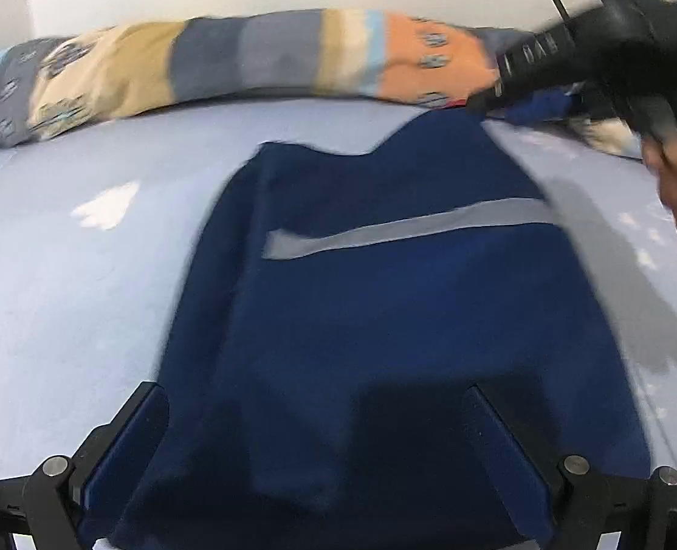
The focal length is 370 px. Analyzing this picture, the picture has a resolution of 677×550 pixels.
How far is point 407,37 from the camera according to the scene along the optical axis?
47.3cm

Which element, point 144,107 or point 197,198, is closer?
point 197,198

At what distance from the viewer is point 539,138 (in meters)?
0.497

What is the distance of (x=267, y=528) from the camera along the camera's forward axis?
11.3 centimetres

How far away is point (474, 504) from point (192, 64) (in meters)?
0.573

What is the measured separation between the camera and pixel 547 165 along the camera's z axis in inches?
16.90

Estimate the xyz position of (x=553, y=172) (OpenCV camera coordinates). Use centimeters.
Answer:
(28.1, -13.3, 41.6)

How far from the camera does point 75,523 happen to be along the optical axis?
46 millimetres

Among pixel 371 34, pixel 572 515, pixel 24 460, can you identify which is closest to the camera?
pixel 572 515

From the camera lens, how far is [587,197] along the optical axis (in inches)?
15.00

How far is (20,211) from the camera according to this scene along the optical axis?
0.324m

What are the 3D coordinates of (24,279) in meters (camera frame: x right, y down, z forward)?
(-0.278, 0.003, 0.246)

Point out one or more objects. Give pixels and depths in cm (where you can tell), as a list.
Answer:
- rolled patterned blanket (228,62): 44.9 cm
- light blue bed sheet (16,309): 22.1 cm
- dark navy garment (381,335)

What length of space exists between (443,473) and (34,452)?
221mm

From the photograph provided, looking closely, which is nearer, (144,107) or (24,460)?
(24,460)

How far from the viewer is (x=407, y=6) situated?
32.44 inches

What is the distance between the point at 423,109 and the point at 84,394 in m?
0.541

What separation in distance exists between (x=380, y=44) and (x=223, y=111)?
247 millimetres
